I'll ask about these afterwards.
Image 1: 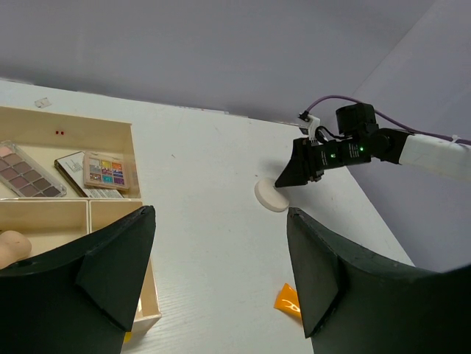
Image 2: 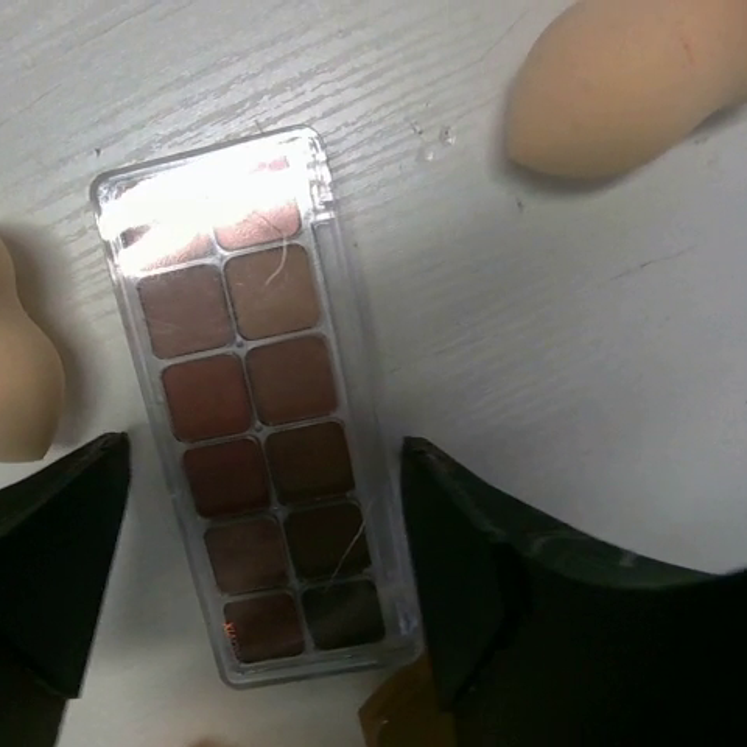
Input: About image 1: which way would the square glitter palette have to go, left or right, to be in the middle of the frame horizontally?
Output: right
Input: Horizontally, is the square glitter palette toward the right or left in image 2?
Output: left
